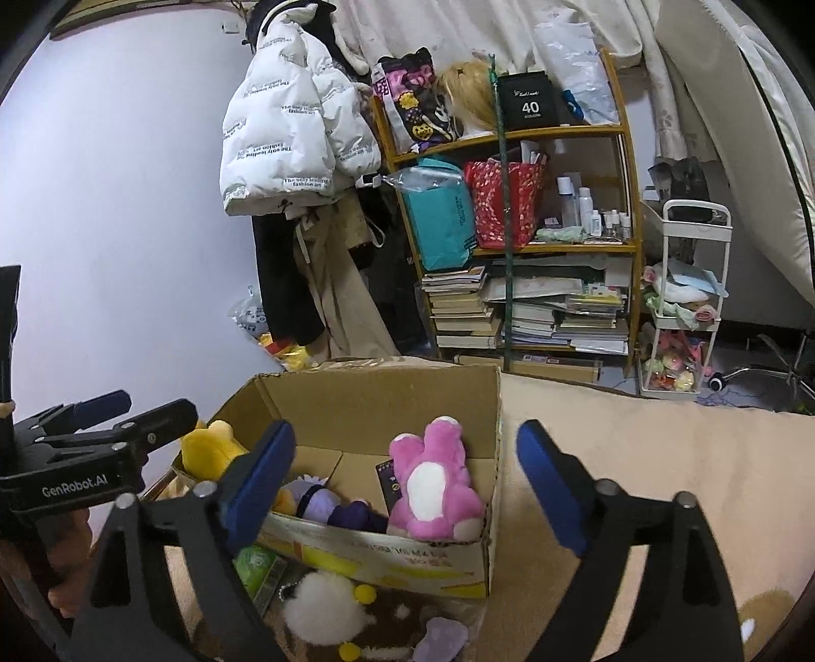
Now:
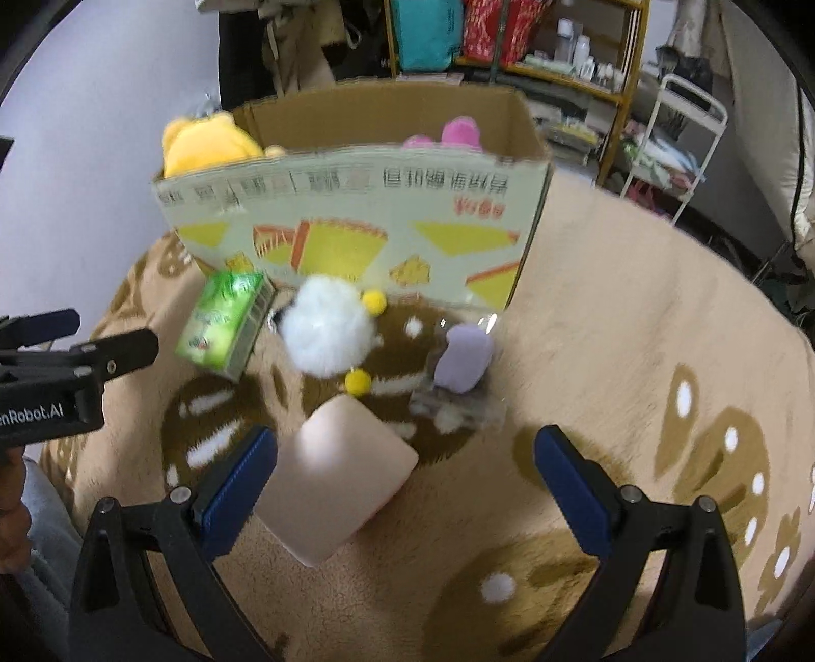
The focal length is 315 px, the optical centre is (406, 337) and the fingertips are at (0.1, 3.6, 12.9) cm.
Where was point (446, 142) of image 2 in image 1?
[427, 446]
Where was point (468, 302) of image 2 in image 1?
[449, 595]
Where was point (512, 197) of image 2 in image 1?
[455, 559]
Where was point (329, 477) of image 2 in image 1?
out of view
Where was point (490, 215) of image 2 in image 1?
[441, 565]
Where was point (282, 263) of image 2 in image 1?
[289, 552]
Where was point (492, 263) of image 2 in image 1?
[458, 582]
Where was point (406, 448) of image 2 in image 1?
out of view
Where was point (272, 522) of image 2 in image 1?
out of view
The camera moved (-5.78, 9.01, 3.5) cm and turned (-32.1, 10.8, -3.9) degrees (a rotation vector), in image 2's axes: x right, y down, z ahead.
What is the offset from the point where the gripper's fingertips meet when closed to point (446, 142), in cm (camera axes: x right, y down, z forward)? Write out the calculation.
In image 1: (427, 446)
Lens distortion: too large to triangulate
Depth: about 19.0 cm
Right of the camera: about 2.8 cm
Down from the camera: about -13.7 cm
From the fingertips = (right, down, depth) - fingertips = (2.8, -13.7, 19.0) - (0.1, 3.6, 12.9) = (2.7, -17.3, 6.1) cm
Between the fingers? no
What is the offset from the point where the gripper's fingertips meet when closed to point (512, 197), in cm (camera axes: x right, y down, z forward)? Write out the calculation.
In image 1: (455, 559)
Lens distortion: too large to triangulate
Depth: about 13.0 cm
Right of the camera: about 4.9 cm
Down from the camera: about -6.5 cm
From the fingertips = (right, down, depth) - fingertips = (4.9, -6.5, 13.0) - (0.1, 3.6, 12.9) = (4.8, -10.1, 0.1) cm
Between the fingers? no
